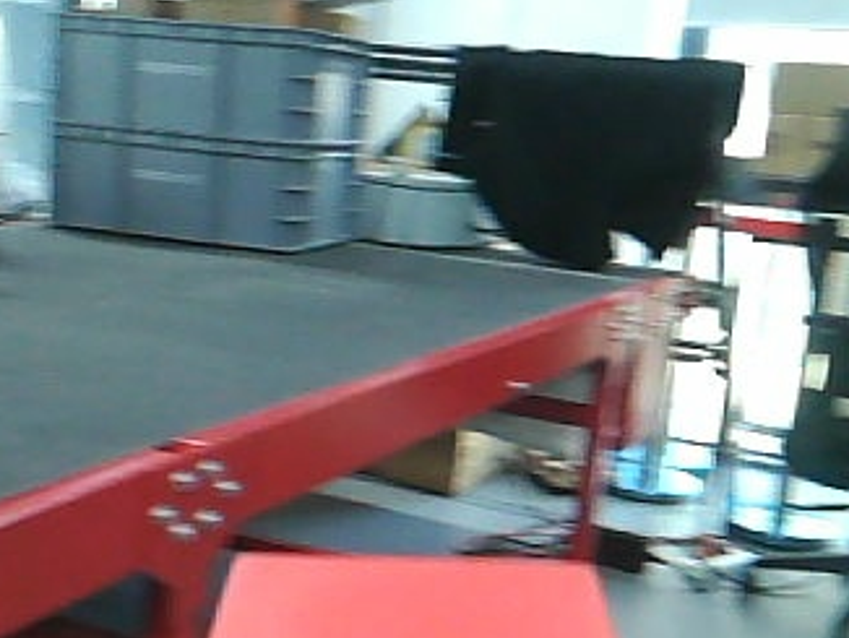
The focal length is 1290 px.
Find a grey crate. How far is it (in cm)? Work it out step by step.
Location: (246, 84)
Endpoints: (58, 68), (362, 92)
Size in the image = sqrt((362 - 58)**2 + (92 - 68)**2) = 305 px
Actual size ~ 59.5 cm
Depth = focal length * actual size / size in the image = 1290 * 59.5 / 305 = 251.7 cm
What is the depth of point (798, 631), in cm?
286.4
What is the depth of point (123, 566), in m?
1.121
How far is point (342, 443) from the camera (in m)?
1.433
